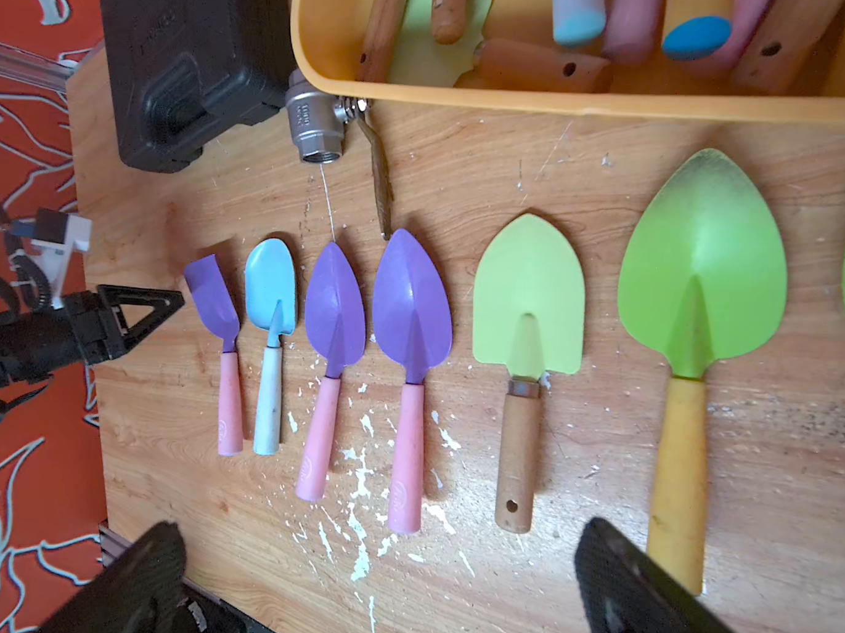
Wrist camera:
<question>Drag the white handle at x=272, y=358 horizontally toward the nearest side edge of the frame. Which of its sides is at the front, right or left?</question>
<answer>left</answer>
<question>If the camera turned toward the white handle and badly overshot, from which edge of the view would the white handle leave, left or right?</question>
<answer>right</answer>
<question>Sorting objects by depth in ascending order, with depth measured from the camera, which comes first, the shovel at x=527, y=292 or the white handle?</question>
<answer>the shovel</answer>
